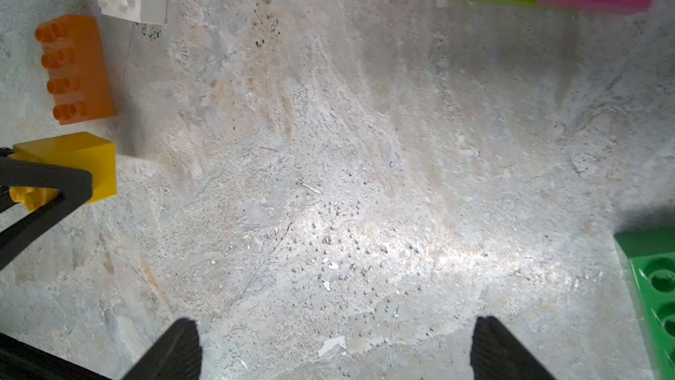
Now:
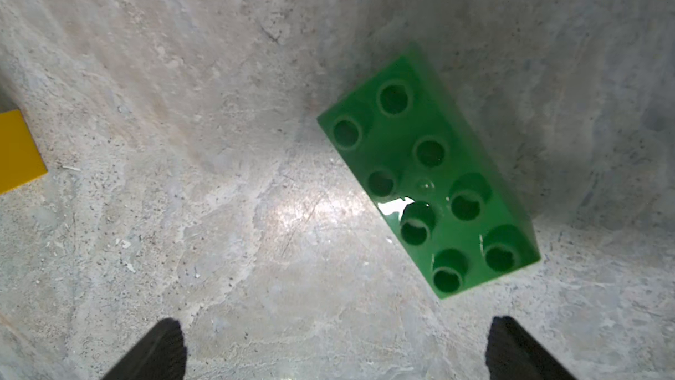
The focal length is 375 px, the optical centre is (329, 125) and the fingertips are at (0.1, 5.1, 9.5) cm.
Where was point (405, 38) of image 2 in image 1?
out of view
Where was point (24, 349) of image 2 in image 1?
[158, 311]
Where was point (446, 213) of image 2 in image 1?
out of view
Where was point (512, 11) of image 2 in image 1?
out of view
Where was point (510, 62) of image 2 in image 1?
out of view
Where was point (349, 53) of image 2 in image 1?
[643, 207]
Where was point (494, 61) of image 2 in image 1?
out of view
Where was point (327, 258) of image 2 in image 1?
[541, 347]
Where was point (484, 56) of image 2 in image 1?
out of view
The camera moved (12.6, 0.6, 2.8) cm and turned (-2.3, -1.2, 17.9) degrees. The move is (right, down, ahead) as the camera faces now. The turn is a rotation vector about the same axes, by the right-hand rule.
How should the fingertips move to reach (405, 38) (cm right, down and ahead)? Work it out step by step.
In image 1: out of view, so can't triangulate
Estimated depth ≈ 11.5 cm
Right of the camera ≈ 2.3 cm
Down from the camera ≈ -2.5 cm
From the fingertips = (right, down, depth) - fingertips = (2.3, -2.5, 11.5) - (0.1, 5.1, 9.5) = (2.2, -7.6, 2.0) cm
Between the fingers? no
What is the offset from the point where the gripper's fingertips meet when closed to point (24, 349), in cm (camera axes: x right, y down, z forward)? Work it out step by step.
In image 1: (158, 311)
Lens distortion: small
Without the rotation = (158, 311) rotated by (2.3, 1.2, -17.9) degrees = (232, 332)
Disparity in x = 232 - 24 = 208 px
Pixels from centre = 232 - 329 = -97 px
Depth = (focal length * move right - pixels from centre * move ahead) / disparity = (375 * 12.6 - (-97) * 2.8) / 208 = (4725 - (-271.6)) / 208 = 4996.6 / 208 = 24.0 cm
Right of the camera ≈ -19.7 cm
Down from the camera ≈ 13.4 cm
From the fingertips = (right, down, depth) - fingertips = (-19.7, 13.4, 24.0) - (0.1, 5.1, 9.5) = (-19.8, 8.3, 14.5) cm
Between the fingers? no
